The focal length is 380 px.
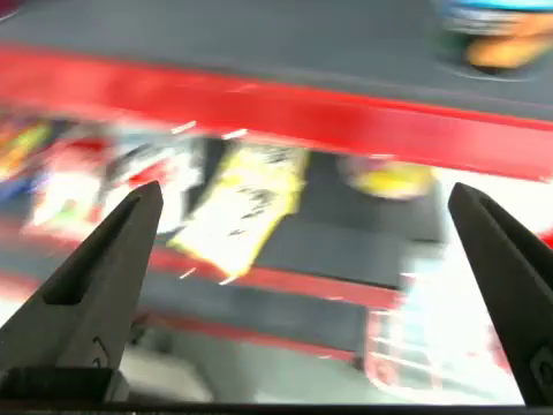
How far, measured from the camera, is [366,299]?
0.62 meters

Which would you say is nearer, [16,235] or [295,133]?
[295,133]

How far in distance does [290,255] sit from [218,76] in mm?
420

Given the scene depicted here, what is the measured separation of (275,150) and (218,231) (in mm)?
179

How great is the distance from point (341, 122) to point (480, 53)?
0.09m

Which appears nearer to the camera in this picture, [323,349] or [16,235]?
[16,235]

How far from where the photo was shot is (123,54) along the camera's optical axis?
0.784 feet

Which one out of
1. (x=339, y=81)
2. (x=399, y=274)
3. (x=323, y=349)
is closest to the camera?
(x=339, y=81)

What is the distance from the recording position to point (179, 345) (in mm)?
1047

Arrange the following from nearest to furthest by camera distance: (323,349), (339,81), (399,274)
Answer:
1. (339,81)
2. (399,274)
3. (323,349)

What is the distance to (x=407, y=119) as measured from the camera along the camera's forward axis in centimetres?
23.2

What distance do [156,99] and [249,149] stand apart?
1.426ft

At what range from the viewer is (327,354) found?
3.142ft

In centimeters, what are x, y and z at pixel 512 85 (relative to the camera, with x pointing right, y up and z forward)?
(14.0, 7.2, 22.5)

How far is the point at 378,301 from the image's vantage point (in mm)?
616

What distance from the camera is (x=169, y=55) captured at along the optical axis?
237 millimetres

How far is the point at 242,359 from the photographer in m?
1.03

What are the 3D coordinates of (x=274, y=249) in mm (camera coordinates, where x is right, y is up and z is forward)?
(-4, -70, 623)

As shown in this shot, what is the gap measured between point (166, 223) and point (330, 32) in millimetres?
459

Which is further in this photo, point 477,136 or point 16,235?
point 16,235

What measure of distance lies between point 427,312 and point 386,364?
0.23 meters

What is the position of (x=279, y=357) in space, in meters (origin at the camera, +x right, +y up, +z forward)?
(0.006, -0.410, 1.030)

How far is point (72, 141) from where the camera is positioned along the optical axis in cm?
68.0
